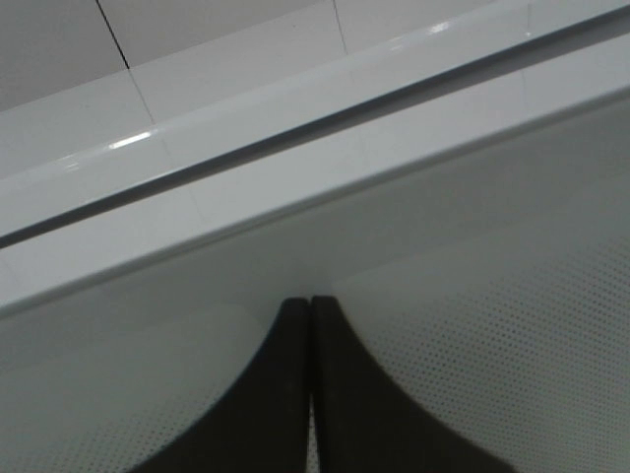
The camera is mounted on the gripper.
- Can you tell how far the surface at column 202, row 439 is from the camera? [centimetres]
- The distance between the lens and the surface at column 202, row 439 is 6.5 cm.
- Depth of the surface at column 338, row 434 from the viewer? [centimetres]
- Looking through the camera, the surface at column 338, row 434 is about 6.6 cm away.
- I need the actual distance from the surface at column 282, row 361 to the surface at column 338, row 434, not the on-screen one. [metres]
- distance from the surface at column 282, row 361 to the surface at column 338, row 434 is roughly 0.024 m
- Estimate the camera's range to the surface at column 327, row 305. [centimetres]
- Looking through the camera, the surface at column 327, row 305 is about 11.1 cm away.
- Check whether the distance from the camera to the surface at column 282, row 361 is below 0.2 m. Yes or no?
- yes
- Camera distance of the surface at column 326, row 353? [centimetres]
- The estimated depth of the surface at column 326, row 353 from the camera is 9.1 cm.
